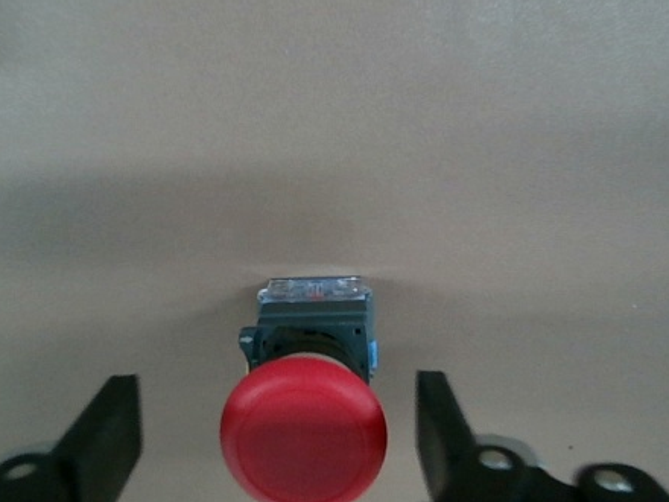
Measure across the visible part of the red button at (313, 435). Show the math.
Actual size ≈ 3.8 cm
Endpoints: (221, 435), (385, 435)
Size in pixels = 385 − 221 = 164 px
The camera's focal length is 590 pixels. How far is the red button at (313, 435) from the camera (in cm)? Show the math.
Distance = focal length × actual size ÷ size in pixels = 590 × 3.8 ÷ 164 = 13.7 cm
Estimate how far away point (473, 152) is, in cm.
19.8
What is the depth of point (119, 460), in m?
0.14
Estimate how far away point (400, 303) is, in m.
0.21
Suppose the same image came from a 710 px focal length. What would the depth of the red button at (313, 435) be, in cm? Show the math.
Distance = focal length × actual size ÷ size in pixels = 710 × 3.8 ÷ 164 = 16.5 cm
